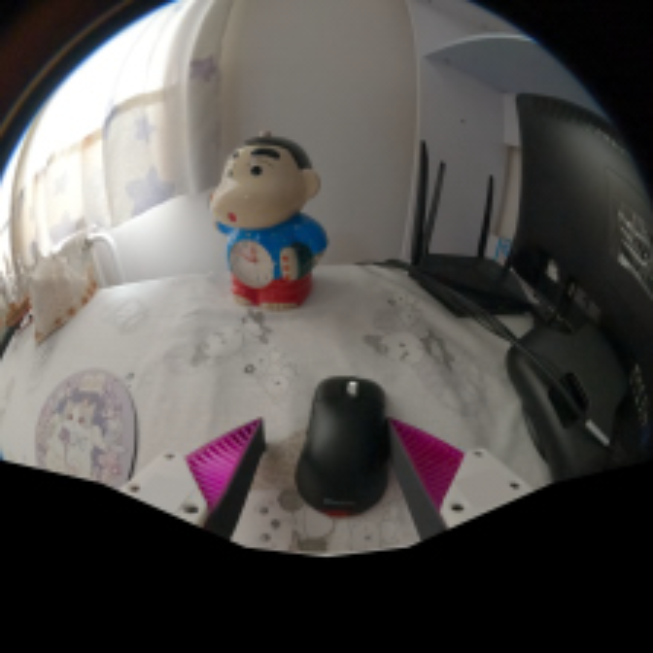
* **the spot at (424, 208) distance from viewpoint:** 13 inches.
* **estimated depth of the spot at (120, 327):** 11 inches.
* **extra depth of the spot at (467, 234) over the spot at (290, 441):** 16 inches.
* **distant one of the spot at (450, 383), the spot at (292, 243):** The spot at (292, 243).
